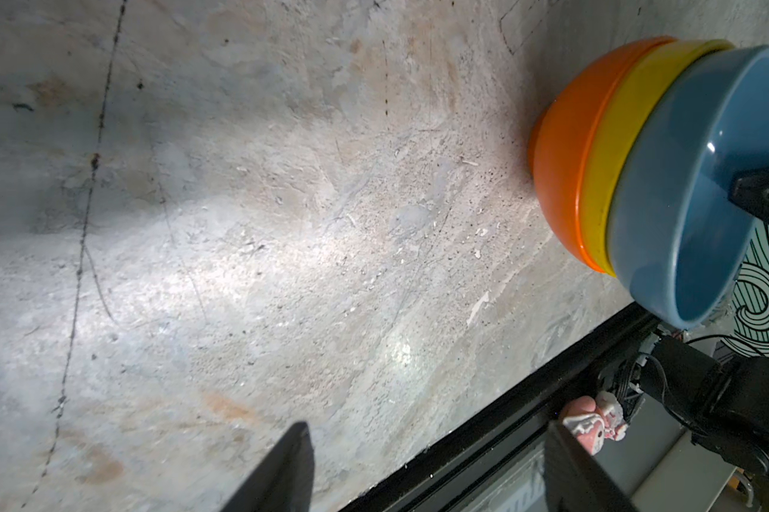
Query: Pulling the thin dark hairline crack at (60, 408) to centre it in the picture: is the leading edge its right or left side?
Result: Right.
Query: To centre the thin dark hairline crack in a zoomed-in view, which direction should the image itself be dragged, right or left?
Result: Right.
